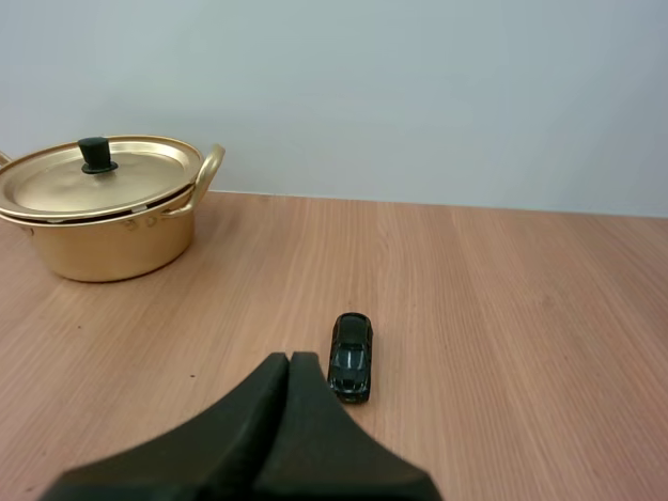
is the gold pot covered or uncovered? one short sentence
The pot is covered with its lid.

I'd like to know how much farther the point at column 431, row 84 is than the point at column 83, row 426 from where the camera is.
The difference in camera distance, the point at column 431, row 84 minus the point at column 83, row 426, is 175 millimetres.

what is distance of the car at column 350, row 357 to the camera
The scene depth at the car at column 350, row 357 is 259 millimetres.

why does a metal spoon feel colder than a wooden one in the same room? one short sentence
Metal conducts heat away from your hand faster than wood does.

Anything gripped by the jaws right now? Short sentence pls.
No, the gripper isn't holding anything.

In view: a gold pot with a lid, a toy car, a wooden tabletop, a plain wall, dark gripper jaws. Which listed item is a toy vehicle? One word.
Car

